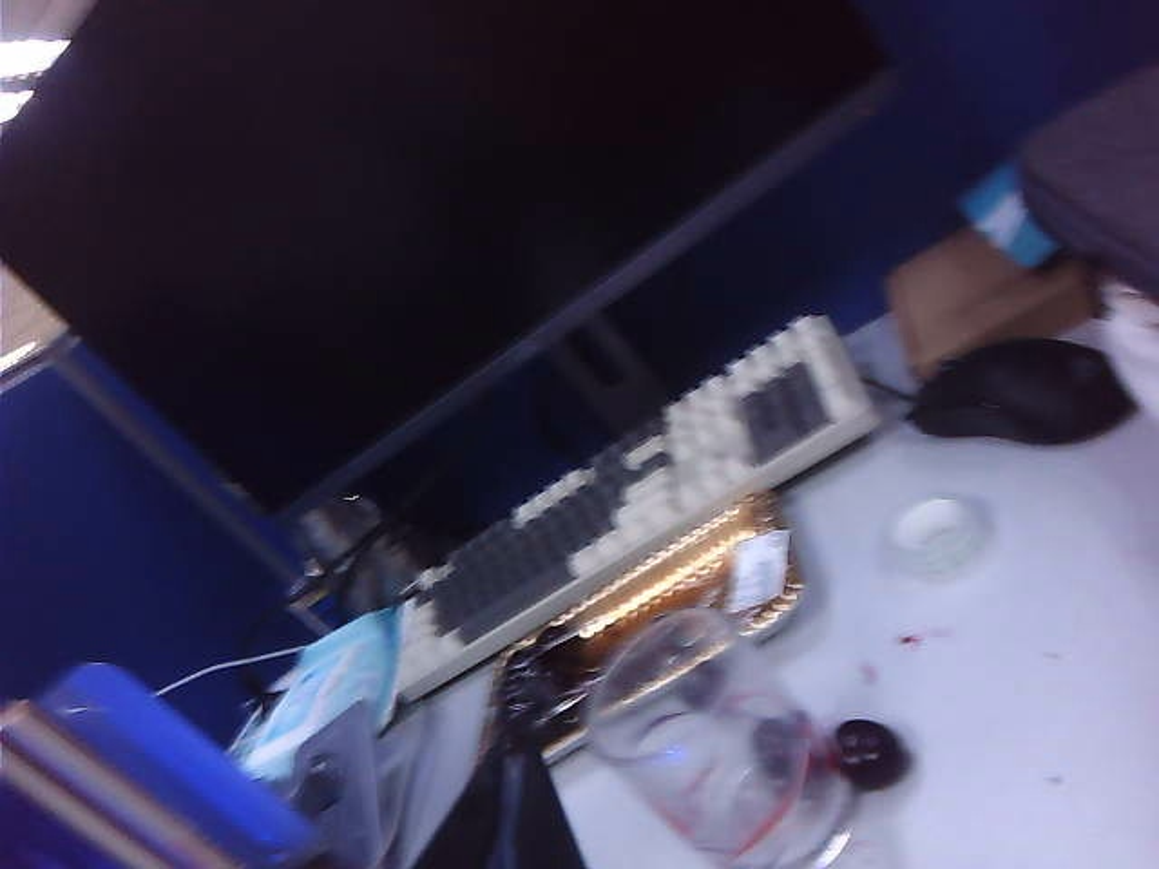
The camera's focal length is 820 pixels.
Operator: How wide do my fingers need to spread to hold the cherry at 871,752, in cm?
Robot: 2.9 centimeters
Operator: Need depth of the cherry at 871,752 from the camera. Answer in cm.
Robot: 33.5 centimeters
